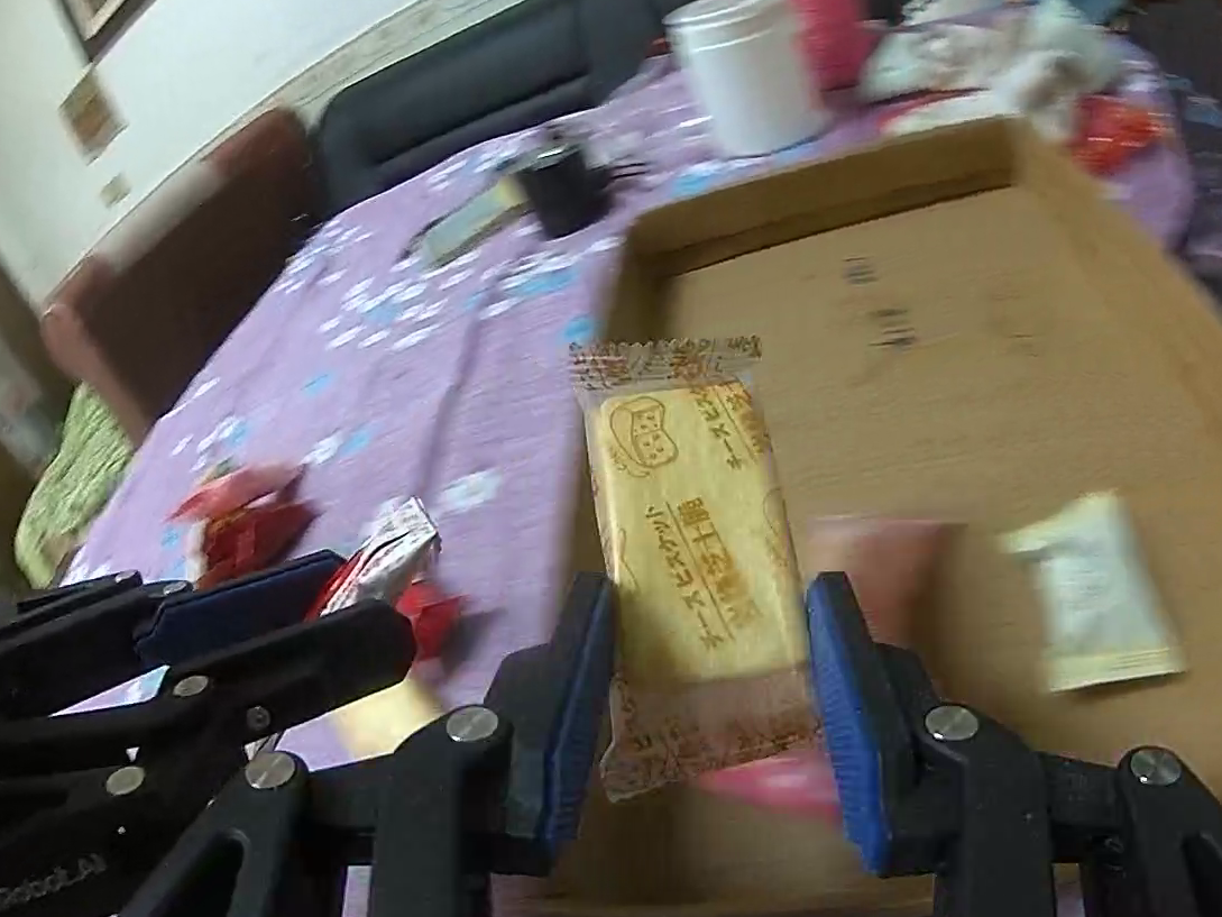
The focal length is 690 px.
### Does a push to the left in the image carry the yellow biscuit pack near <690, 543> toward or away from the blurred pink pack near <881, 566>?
Away from

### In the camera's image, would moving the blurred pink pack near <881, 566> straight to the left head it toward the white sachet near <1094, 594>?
No

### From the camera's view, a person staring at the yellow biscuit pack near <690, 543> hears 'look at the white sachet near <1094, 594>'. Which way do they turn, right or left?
Right

